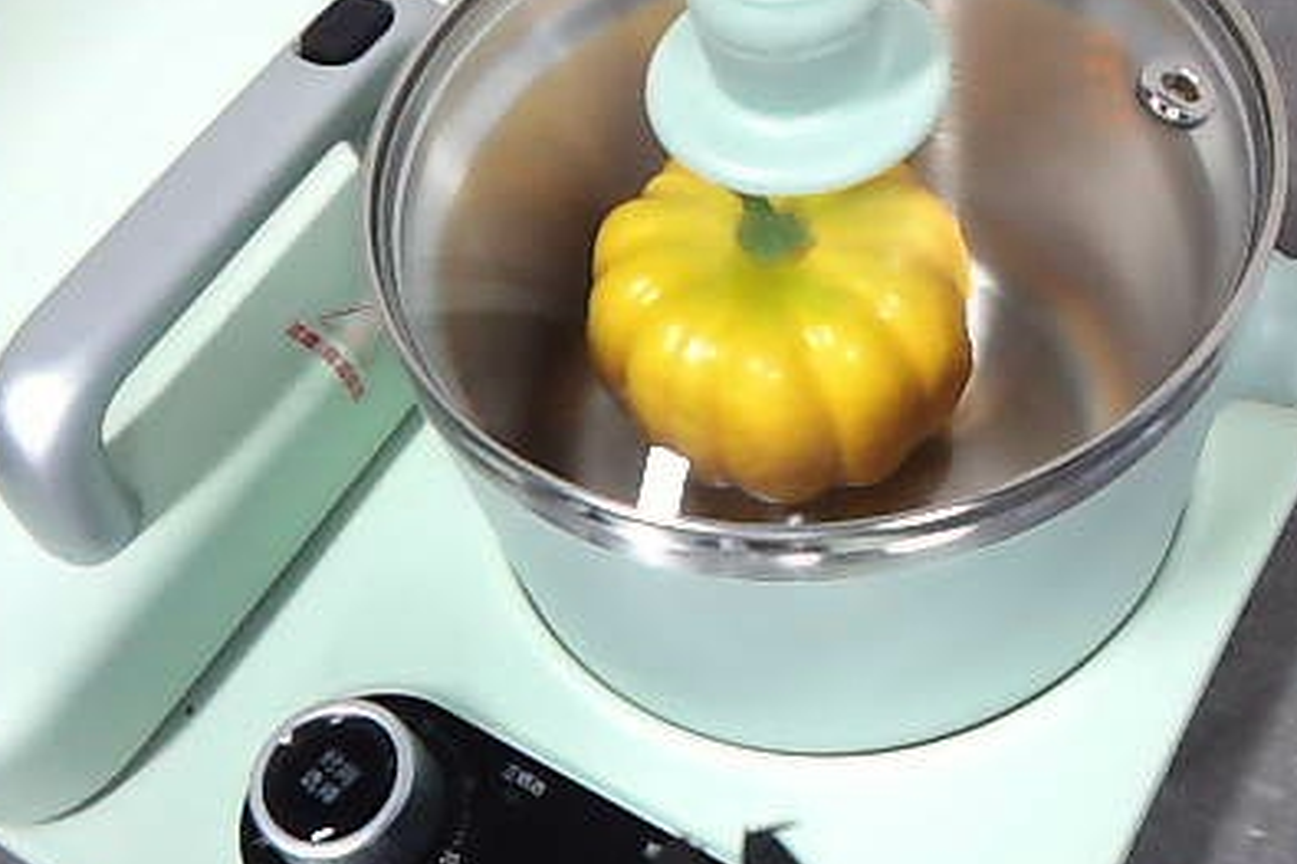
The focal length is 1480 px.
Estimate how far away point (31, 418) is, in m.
0.279
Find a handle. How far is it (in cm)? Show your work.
Pixel: (132, 287)
Opposite edges: (23, 524), (312, 20)
Size in the image = √((312 − 23)² + (524 − 20)²) = 581 px
Physical size ≈ 12.1 cm
Distance = focal length × physical size ÷ size in the image = 1480 × 12.1 ÷ 581 = 30.8 cm
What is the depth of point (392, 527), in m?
0.336
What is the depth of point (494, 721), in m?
0.309
